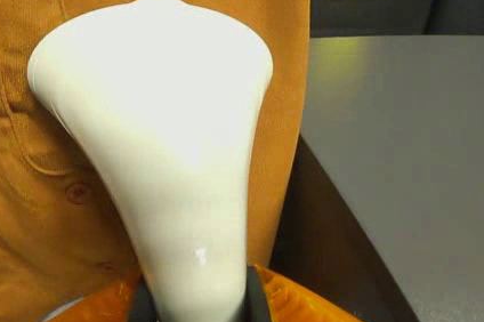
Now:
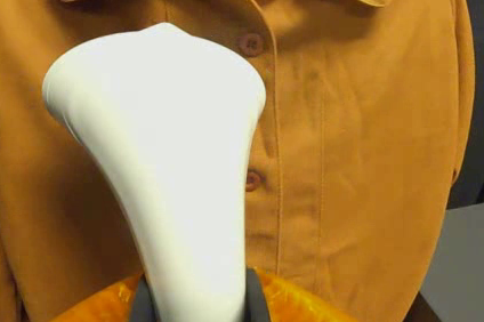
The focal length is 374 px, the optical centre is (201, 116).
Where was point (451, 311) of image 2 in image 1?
[352, 177]
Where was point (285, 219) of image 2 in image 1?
out of view
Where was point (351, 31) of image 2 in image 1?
out of view
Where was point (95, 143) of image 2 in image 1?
moved
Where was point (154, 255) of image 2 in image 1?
moved
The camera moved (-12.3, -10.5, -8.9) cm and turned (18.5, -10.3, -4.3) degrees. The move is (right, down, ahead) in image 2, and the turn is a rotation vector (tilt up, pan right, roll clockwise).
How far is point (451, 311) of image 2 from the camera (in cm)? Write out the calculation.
In image 1: (352, 177)
Lens distortion: too large to triangulate
Estimated depth ≈ 24.2 cm
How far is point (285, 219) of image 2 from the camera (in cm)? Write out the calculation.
In image 1: out of view, so can't triangulate
Estimated depth ≈ 25.0 cm
